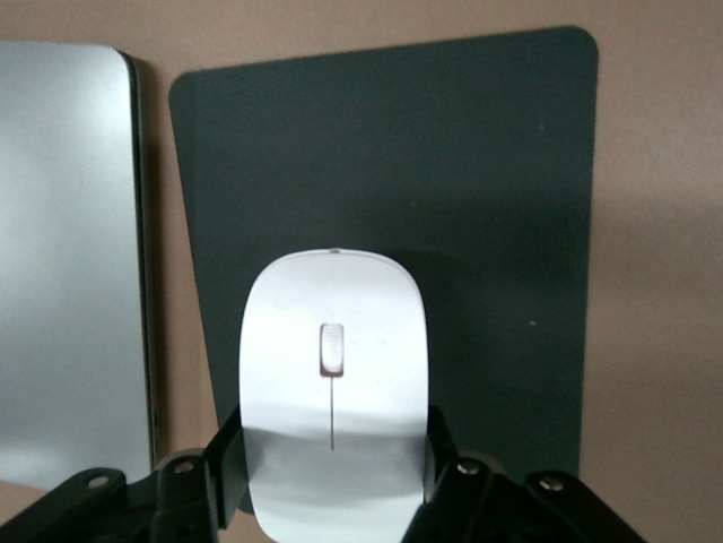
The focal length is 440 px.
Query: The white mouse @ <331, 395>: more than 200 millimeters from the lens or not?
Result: No
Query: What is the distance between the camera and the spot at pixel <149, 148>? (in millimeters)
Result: 186 millimeters
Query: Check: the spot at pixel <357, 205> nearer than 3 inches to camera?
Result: No
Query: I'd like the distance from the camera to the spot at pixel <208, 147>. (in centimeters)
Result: 18.1 centimeters
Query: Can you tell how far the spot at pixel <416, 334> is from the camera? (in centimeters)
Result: 12.8 centimeters
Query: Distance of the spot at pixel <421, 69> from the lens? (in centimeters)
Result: 16.1 centimeters
